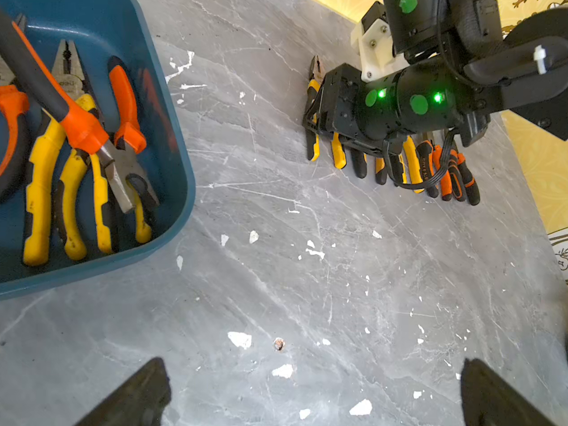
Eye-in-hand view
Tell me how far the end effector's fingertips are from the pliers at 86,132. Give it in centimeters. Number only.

21.8

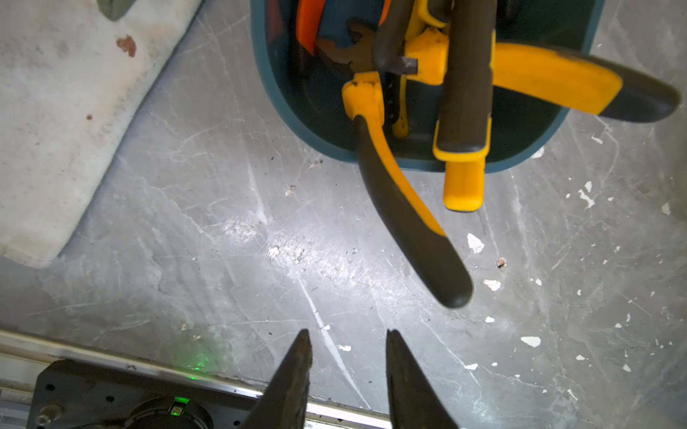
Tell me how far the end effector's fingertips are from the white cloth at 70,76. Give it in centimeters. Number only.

20.8

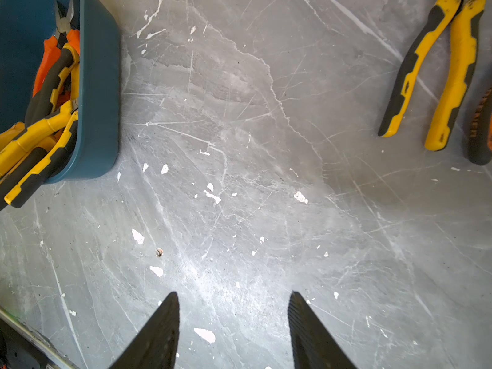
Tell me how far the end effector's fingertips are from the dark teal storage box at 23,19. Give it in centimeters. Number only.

42.7

